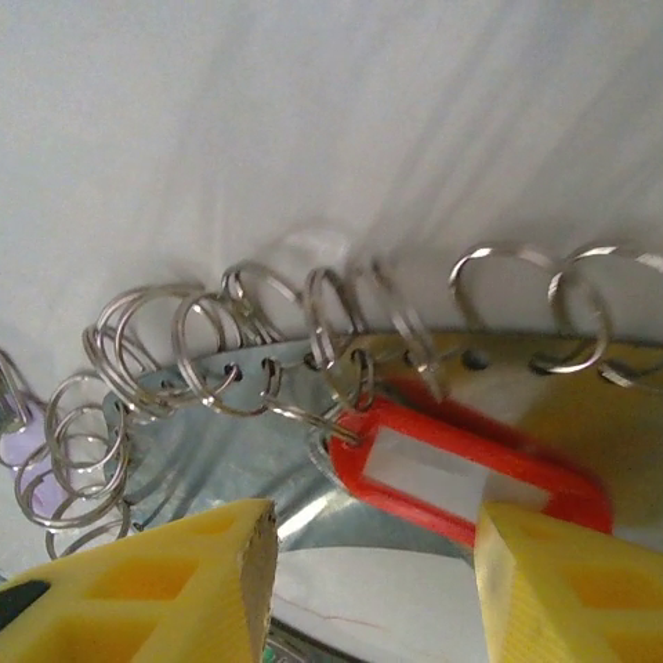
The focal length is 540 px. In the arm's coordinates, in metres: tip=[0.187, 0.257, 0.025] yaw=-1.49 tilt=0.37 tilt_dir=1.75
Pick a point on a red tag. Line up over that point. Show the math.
Red tag: pixel (462, 474)
Spot straight below the gripper: (386, 504)
Offset right in the picture ~ 0.013 m
Offset up in the picture ~ 0.011 m
Picture right, in the arm's axes = (cos(yaw), sin(yaw)) = (cos(-1.49), sin(-1.49)) = (0.081, -0.997)
Picture up, in the arm's axes = (-sin(yaw), cos(yaw)) = (0.997, 0.081)
Move = offset right * picture right + offset up * picture up = 0.013 * (0.081, -0.997) + 0.011 * (0.997, 0.081) = (0.012, -0.012) m
New position = tip + move = (0.187, 0.257) + (0.012, -0.012) = (0.199, 0.245) m
Distance to move = sqrt(0.012**2 + (-0.012)**2) = 0.017 m
Lined up already (within 0.02 m)? 0.017 < 0.02, so yes
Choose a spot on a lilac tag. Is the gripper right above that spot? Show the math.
Lilac tag: pixel (20, 430)
Spot straight below the gripper: (386, 504)
Offset right in the picture ~ -0.115 m
Offset up in the picture ~ -0.025 m, after correcting for the viewing angle (in raw pixels, the point is above the landing spot)
Picture right, in the arm's axes = (cos(yaw), sin(yaw)) = (cos(-1.49), sin(-1.49)) = (0.081, -0.997)
Picture up, in the arm's axes = (-sin(yaw), cos(yaw)) = (0.997, 0.081)
Move = offset right * picture right + offset up * picture up = -0.115 * (0.081, -0.997) + (-0.025) * (0.997, 0.081) = (-0.034, 0.113) m
New position = tip + move = (0.187, 0.257) + (-0.034, 0.113) = (0.153, 0.370) m
Distance to move = sqrt((-0.034)**2 + 0.113**2) = 0.118 m
Lined up (within 0.02 m)? 0.118 >= 0.02, so no
